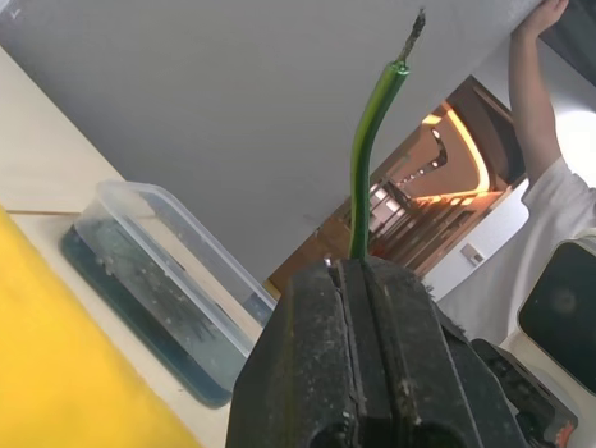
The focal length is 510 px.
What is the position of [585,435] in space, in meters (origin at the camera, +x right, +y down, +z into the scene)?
(0.098, 0.072, 0.168)

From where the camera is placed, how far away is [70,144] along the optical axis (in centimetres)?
61.4

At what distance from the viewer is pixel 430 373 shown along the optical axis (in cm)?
6.2

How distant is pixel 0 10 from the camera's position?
0.757 meters

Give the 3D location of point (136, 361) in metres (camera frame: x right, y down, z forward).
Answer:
(-0.113, 0.097, 0.354)

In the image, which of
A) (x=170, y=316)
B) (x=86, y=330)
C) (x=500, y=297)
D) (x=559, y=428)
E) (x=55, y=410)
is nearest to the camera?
(x=559, y=428)

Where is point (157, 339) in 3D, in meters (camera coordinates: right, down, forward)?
(-0.109, 0.090, 0.393)

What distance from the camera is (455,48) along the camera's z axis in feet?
2.403

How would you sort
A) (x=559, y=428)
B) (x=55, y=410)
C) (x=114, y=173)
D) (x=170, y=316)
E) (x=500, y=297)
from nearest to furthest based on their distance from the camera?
(x=559, y=428), (x=55, y=410), (x=170, y=316), (x=114, y=173), (x=500, y=297)

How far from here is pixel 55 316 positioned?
304 mm

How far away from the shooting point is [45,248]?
0.388 metres

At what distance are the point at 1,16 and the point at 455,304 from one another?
0.933m

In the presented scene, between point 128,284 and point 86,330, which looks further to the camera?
point 128,284

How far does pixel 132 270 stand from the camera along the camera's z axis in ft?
1.290

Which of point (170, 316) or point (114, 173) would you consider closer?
point (170, 316)

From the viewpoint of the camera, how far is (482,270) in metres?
1.010

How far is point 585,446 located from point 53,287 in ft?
0.987

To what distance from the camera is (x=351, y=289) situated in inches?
3.05

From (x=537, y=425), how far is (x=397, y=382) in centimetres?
12.5

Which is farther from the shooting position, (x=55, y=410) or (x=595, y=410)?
(x=55, y=410)

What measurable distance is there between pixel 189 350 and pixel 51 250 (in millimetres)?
133

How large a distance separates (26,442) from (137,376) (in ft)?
0.330

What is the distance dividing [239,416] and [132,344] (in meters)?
0.331
